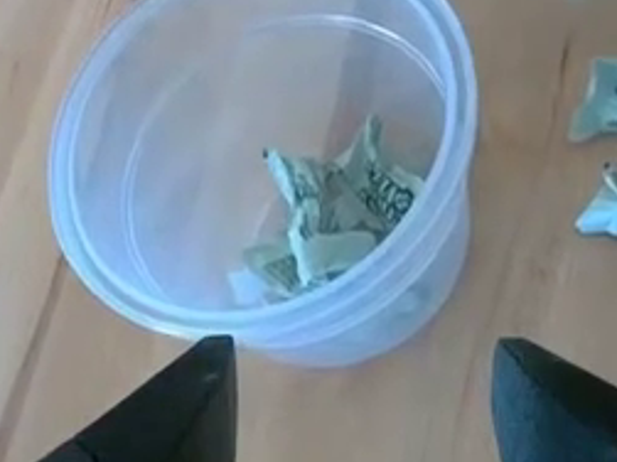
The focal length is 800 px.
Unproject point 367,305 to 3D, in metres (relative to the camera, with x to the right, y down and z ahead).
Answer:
(0.012, 0.016, 0.169)

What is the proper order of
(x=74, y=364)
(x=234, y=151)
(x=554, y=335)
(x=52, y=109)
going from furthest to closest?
(x=52, y=109) → (x=74, y=364) → (x=234, y=151) → (x=554, y=335)

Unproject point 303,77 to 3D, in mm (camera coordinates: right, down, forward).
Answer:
(-2, -45, 234)

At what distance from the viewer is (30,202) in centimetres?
30.8

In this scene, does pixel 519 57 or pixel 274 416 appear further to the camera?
pixel 519 57

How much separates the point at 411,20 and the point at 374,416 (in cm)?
11.5

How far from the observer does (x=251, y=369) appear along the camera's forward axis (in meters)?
0.253

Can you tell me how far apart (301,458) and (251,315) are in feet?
0.286

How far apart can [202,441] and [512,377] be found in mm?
39

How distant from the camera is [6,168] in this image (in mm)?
319

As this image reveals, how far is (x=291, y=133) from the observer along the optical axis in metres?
0.271

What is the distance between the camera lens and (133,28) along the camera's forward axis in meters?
0.208

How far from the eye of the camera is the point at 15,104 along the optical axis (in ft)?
1.086

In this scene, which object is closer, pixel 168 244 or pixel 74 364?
pixel 168 244

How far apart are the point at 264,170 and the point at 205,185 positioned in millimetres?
28

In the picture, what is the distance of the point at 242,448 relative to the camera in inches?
9.61

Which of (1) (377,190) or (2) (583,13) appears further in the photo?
(2) (583,13)

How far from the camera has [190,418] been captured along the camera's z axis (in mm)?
79

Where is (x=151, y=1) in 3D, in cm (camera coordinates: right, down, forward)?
(-4.2, -6.1, 20.9)

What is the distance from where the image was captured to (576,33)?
0.263m

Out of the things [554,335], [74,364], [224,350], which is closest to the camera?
[224,350]

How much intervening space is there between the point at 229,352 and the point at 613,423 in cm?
4.6

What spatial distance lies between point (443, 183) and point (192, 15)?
89mm
